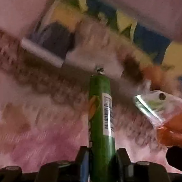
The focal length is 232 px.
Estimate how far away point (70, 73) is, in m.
0.29
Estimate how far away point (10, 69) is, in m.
0.26
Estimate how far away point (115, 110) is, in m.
0.30
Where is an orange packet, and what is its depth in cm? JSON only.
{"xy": [181, 130], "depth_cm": 20.7}
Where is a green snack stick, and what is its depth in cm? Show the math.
Pixel: (100, 130)
Endpoints: (89, 143), (114, 142)
Apparent span = sqrt((114 - 89)^2 + (143 - 142)^2) = 25 px
True span: about 1.7 cm
Depth = focal length * true span / apparent span = 232 * 1.7 / 25 = 15.8 cm
